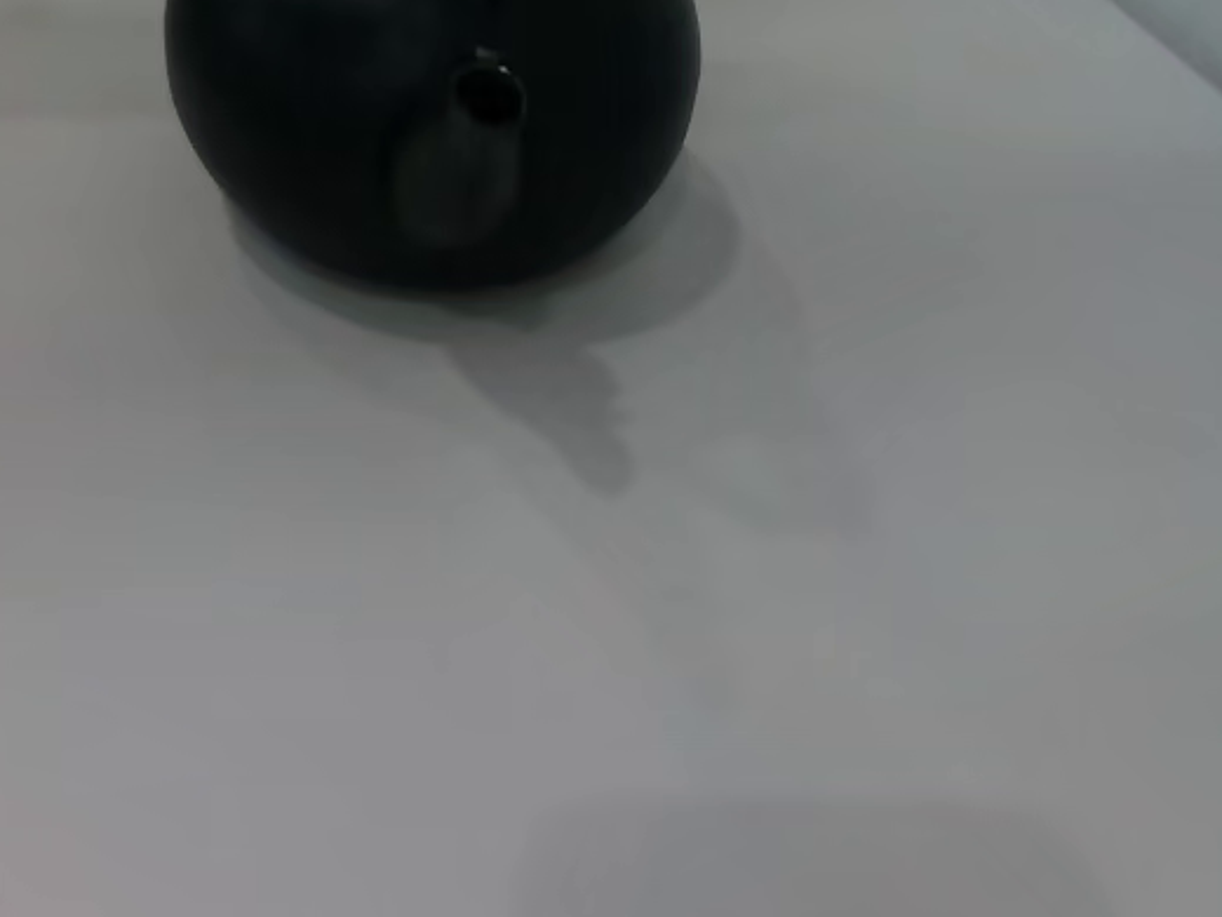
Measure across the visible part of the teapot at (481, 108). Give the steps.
Real size ≈ 12.3 cm
Edges: (177, 108), (692, 108)
Size in the image = 692 - 177 = 515 px
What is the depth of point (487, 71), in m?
0.26
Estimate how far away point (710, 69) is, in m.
0.45
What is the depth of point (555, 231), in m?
0.34
